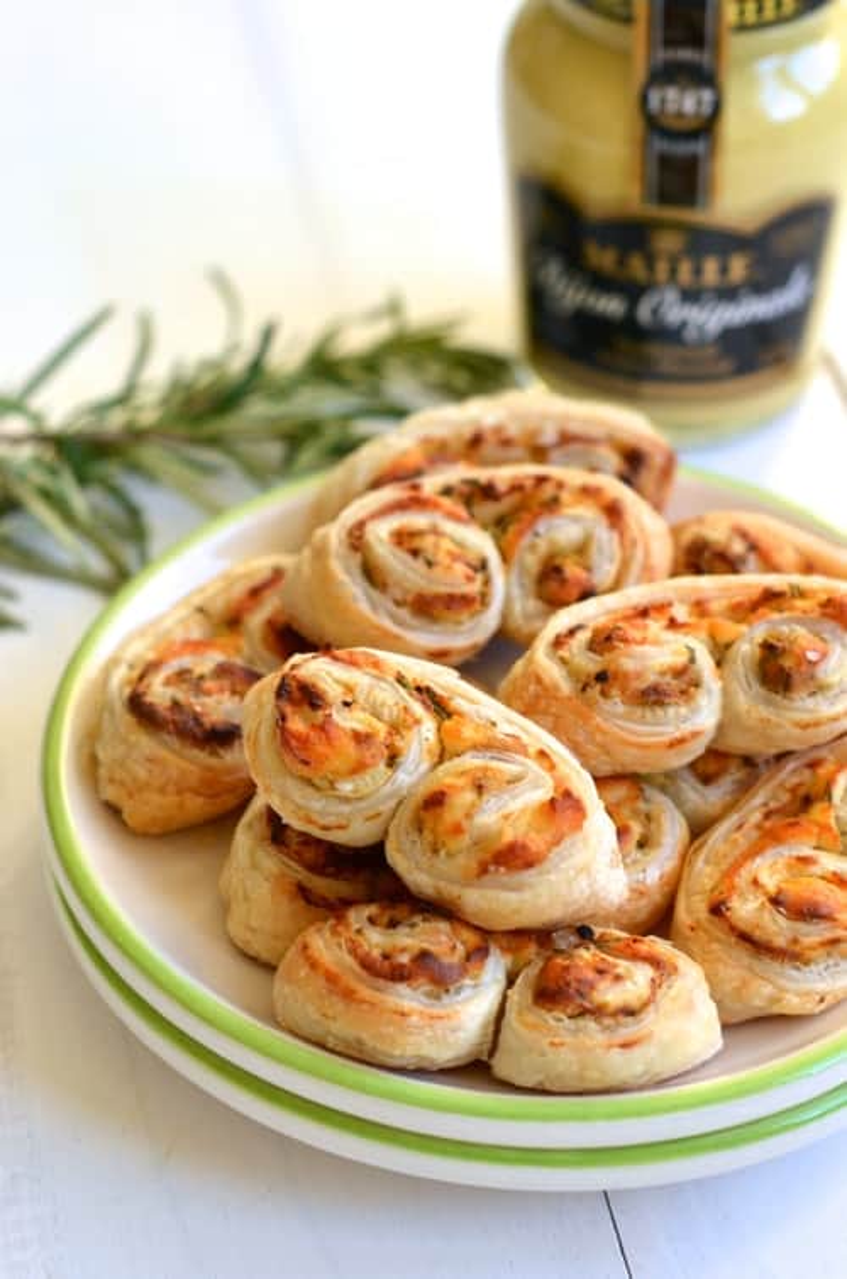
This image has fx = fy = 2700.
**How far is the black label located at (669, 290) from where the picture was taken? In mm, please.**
563

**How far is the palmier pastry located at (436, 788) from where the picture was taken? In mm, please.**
410

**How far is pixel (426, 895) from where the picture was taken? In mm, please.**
413

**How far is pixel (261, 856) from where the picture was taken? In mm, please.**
431

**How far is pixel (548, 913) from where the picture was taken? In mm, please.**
410

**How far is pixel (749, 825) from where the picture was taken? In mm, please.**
429

